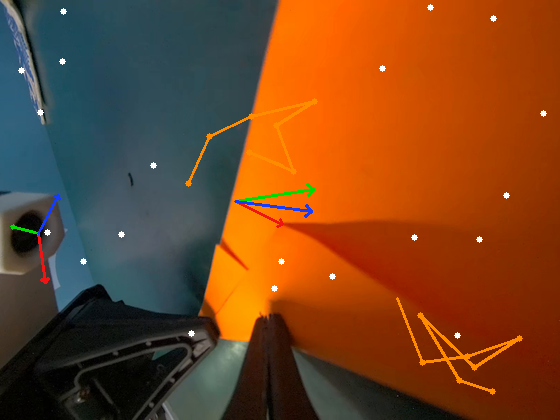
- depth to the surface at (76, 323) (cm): 11
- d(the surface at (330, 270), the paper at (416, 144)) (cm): 4
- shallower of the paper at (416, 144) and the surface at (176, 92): paper at (416, 144)
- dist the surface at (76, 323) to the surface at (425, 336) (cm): 14
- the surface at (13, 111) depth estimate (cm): 42
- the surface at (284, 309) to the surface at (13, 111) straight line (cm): 67
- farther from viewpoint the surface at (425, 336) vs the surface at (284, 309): surface at (284, 309)
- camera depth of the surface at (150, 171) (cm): 14
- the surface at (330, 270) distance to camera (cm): 7
